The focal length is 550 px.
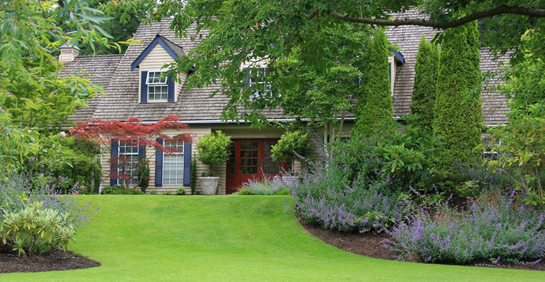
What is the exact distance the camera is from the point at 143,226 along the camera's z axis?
1157 centimetres

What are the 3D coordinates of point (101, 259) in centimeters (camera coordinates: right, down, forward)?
(-270, 186, 872)

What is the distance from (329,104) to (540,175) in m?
7.58

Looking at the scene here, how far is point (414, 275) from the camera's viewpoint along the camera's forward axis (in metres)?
7.15

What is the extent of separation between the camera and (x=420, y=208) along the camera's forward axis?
34.8 feet

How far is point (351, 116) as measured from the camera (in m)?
19.0

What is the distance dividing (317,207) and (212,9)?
439 cm

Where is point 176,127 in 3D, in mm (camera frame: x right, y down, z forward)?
(-3254, -450, 18641)

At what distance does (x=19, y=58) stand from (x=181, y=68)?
5795mm

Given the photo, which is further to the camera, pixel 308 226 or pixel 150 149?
pixel 150 149

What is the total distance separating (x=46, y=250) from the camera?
868cm

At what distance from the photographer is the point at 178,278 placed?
256 inches

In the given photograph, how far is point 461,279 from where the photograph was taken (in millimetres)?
6797

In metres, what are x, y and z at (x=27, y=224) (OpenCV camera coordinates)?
(-3.61, 1.22, 8.13)

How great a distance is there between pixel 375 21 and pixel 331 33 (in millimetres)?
4837

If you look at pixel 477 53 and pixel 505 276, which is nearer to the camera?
pixel 505 276

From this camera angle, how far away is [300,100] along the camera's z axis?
1775 cm

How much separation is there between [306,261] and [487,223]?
313 cm

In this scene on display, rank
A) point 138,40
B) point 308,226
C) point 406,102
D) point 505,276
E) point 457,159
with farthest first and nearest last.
point 406,102, point 457,159, point 308,226, point 505,276, point 138,40

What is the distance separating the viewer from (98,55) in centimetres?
2795

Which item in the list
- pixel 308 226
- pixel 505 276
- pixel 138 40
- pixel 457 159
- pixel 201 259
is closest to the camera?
pixel 138 40

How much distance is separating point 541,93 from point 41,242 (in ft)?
35.1

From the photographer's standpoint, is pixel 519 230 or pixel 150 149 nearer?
pixel 519 230
